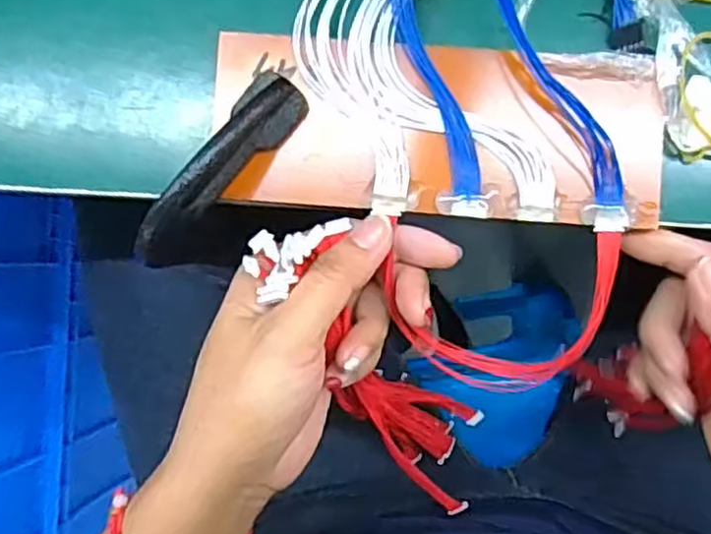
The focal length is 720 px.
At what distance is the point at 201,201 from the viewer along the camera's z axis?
1.044 ft

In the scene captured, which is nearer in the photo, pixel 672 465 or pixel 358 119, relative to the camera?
pixel 358 119

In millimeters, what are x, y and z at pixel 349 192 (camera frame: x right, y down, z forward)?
(-2, -32, 314)

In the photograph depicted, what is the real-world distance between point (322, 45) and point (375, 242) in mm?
90

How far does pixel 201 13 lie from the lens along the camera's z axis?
13.19 inches

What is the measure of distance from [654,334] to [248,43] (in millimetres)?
224

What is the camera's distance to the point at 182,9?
1.104ft

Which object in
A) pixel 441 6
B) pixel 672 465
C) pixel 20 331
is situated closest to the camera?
pixel 441 6

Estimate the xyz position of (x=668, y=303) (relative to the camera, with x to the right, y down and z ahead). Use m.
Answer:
(0.145, 0.017, 0.315)

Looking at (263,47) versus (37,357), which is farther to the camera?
(37,357)

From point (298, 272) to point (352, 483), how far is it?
0.208m

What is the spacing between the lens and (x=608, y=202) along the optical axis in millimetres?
290

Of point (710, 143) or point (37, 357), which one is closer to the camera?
point (710, 143)

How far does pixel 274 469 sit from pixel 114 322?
0.759ft

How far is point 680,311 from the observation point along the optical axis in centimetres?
31.4

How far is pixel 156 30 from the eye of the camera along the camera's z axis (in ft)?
1.112

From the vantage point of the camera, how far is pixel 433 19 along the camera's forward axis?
320 millimetres

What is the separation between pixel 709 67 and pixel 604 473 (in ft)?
1.001

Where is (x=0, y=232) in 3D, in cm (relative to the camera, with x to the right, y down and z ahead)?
(-35.3, -3.5, 78.5)

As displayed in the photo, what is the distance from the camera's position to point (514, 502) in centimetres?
43.3

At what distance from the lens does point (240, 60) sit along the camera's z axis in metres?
0.321

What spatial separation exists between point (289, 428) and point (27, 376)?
0.654 metres

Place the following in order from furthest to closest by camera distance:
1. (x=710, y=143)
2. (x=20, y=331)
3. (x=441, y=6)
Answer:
(x=20, y=331) > (x=441, y=6) > (x=710, y=143)
